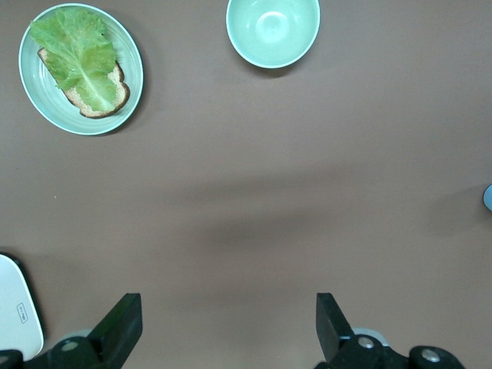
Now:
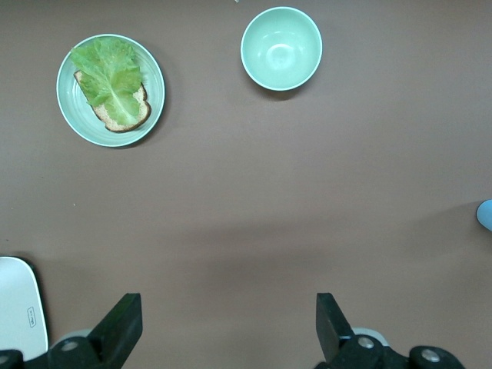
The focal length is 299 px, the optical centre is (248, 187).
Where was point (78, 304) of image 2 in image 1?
[70, 297]
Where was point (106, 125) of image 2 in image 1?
[81, 111]
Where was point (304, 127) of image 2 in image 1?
[300, 108]
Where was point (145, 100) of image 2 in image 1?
[122, 81]
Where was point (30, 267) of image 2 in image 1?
[15, 262]
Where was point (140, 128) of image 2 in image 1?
[119, 113]
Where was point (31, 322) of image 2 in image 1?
[23, 318]
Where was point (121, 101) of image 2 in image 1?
[94, 84]
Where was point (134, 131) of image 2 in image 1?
[112, 116]
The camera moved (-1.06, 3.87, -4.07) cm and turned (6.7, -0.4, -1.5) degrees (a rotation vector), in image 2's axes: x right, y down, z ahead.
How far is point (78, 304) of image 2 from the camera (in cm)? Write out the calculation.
In image 1: (70, 297)
Lens distortion: small
Without the rotation = (70, 297) rotated by (-6.7, 0.4, 1.5) degrees = (60, 333)
Parallax in y = 333 - 304 = 29 px
Pixels from centre = 333 - 187 = 146 px
Depth = (focal length · move down - pixels from centre · move ahead) / parallax = (299 · 3.87 - 146 · (-4.07)) / 29 = (1157.13 - (-594.22)) / 29 = 1751.35 / 29 = 60.4 cm
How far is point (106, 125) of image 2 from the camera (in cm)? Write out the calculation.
In image 1: (81, 111)
Lens distortion: small
Without the rotation = (81, 111) rotated by (-6.7, 0.4, 1.5) degrees = (89, 143)
Parallax in y = 143 - 125 = 18 px
Pixels from centre = 143 - 187 = -44 px
Depth = (focal length · move down - pixels from centre · move ahead) / parallax = (299 · 3.87 - (-44) · (-4.07)) / 18 = (1157.13 - 179.08) / 18 = 978.05 / 18 = 54.3 cm
